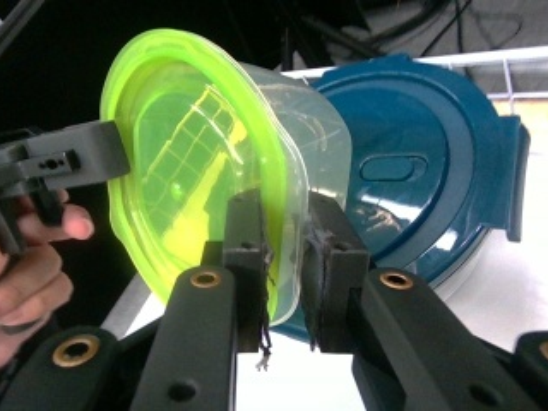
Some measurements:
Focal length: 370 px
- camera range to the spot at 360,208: 171 millimeters
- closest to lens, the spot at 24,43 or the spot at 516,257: The spot at 516,257
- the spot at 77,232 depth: 194 millimeters
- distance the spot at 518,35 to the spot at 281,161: 1541 millimeters
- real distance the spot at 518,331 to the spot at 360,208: 251 millimeters
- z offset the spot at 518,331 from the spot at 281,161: 231 millimeters
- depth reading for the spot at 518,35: 1294 millimeters
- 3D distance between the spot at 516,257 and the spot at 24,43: 1143 millimeters
